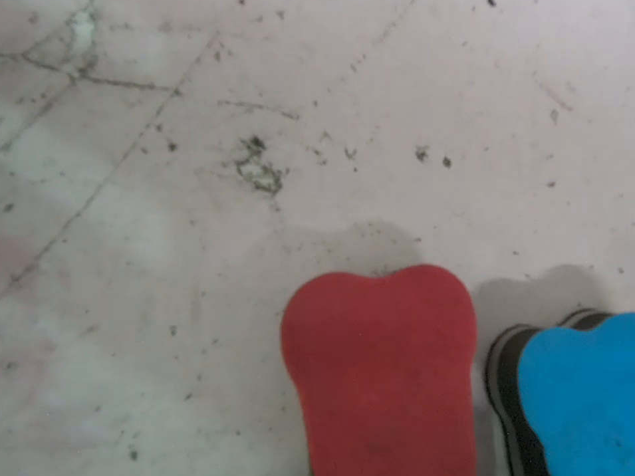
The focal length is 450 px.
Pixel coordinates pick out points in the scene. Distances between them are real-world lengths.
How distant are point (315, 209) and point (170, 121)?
0.036m

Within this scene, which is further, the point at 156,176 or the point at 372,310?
the point at 156,176

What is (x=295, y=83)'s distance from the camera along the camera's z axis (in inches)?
4.35

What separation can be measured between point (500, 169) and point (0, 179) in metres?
0.111

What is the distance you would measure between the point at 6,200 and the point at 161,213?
30mm

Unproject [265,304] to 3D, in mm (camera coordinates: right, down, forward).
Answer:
(-11, 14, 106)

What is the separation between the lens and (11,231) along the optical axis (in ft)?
0.355

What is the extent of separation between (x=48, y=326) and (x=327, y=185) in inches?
2.56

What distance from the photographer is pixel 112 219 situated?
10.8 cm

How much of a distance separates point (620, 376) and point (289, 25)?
0.106 m

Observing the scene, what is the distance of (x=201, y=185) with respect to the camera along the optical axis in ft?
0.356

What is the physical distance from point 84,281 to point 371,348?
0.208ft

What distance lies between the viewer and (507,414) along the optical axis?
0.094 meters

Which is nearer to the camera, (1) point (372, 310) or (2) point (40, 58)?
(1) point (372, 310)

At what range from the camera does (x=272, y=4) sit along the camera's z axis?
4.41 inches

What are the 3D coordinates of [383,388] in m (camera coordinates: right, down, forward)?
(0.013, 0.028, 0.085)

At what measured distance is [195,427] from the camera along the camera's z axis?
10.3 centimetres

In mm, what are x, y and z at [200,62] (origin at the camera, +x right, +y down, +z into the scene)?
(-25, -37, 111)

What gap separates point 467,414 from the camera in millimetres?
85

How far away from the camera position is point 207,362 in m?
0.104

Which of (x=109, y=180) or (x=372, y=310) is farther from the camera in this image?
(x=109, y=180)
